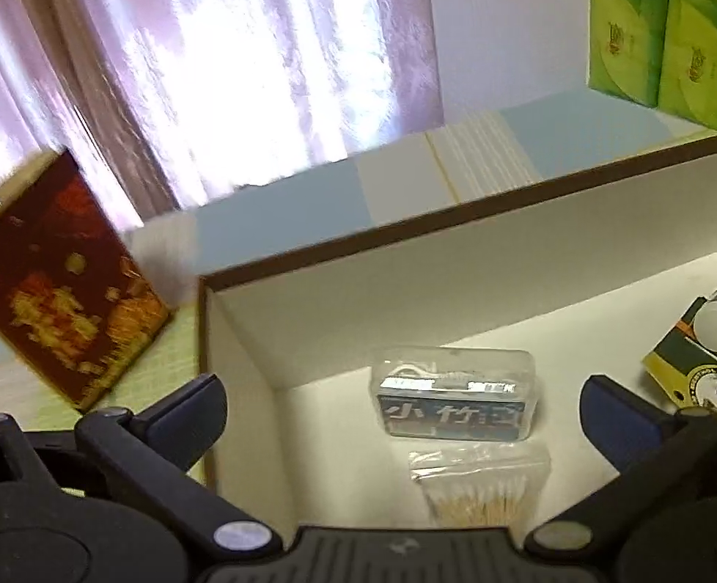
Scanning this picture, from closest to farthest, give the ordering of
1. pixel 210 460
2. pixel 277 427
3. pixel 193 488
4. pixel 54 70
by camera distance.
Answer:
pixel 193 488
pixel 210 460
pixel 277 427
pixel 54 70

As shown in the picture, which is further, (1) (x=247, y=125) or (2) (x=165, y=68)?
(1) (x=247, y=125)

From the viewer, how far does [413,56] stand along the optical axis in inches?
50.93

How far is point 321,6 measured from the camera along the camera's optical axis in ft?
3.75

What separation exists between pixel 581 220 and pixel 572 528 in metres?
0.24

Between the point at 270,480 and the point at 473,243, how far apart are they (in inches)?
6.35

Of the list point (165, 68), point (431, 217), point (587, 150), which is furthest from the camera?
point (165, 68)

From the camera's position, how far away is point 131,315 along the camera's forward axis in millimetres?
358

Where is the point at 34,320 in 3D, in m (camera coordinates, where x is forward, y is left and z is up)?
(0.288, 0.195, -0.021)

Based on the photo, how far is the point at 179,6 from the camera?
3.511 feet

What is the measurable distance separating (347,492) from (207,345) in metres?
0.12

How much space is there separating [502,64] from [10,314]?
950 millimetres

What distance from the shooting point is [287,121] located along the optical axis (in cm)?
135.9

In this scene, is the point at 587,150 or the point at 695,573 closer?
the point at 695,573

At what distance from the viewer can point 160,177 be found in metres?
1.29

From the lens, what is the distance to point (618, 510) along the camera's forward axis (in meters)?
0.07

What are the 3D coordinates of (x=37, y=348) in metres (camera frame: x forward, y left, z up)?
(0.296, 0.199, -0.039)

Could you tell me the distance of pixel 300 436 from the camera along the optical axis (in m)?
0.32

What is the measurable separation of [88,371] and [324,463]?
0.567 feet

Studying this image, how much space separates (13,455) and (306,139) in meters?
1.41

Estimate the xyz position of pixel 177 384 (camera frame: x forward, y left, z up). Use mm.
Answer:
(363, 126, -66)

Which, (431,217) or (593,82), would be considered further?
(593,82)

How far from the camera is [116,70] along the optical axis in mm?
1078
